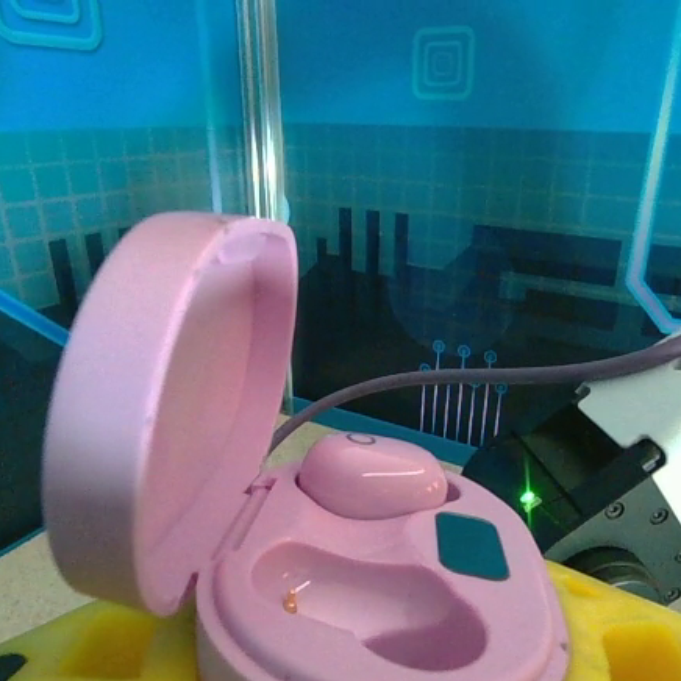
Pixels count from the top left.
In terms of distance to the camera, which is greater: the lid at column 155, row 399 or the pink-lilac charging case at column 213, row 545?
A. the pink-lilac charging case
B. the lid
A.
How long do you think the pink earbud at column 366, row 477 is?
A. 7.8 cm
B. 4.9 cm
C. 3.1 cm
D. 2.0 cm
D.
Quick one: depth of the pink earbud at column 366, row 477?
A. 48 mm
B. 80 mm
B.
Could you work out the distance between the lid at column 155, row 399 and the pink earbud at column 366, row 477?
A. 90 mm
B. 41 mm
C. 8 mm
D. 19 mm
B.
